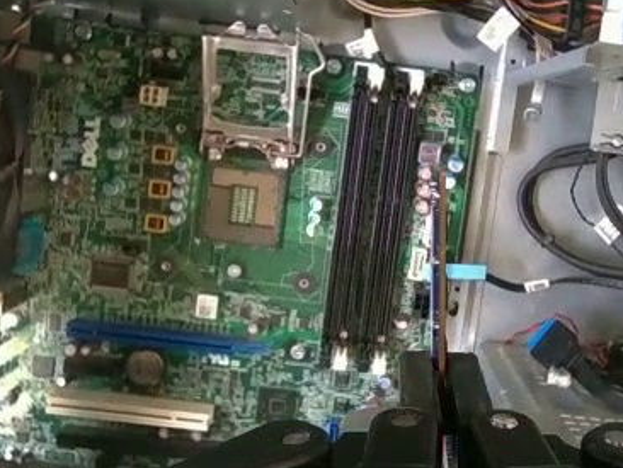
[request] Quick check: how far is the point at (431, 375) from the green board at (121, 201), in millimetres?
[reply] 265 mm
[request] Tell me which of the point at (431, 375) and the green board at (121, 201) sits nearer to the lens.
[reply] The point at (431, 375)
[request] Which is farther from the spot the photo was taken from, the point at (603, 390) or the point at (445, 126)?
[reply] The point at (445, 126)
